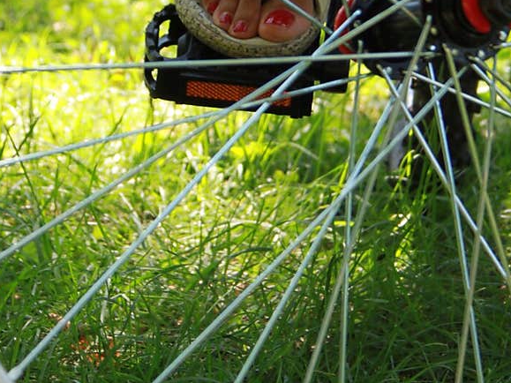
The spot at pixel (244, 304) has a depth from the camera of 113.0 centimetres.
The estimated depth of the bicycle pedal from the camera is 104.9 centimetres.
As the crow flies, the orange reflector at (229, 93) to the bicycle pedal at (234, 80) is 1.0 centimetres.
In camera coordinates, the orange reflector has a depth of 105.5 centimetres.
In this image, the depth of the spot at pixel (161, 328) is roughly 110.6 centimetres.
